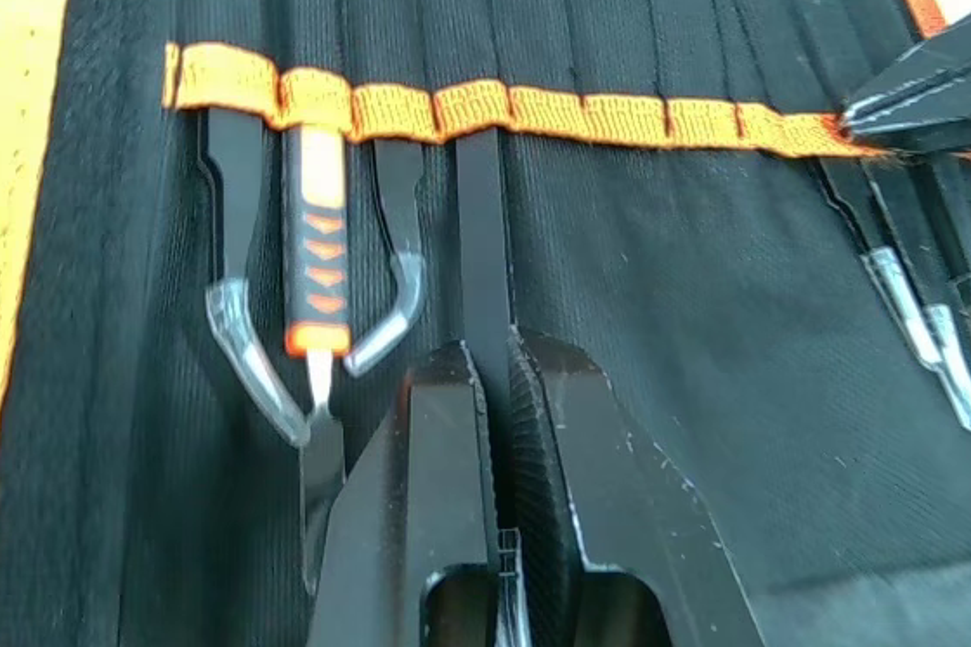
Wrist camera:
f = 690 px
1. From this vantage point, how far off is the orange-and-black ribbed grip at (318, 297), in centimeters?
Approximately 10.2 cm.
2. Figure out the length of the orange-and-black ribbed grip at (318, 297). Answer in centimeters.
I make the orange-and-black ribbed grip at (318, 297) about 3.6 cm.
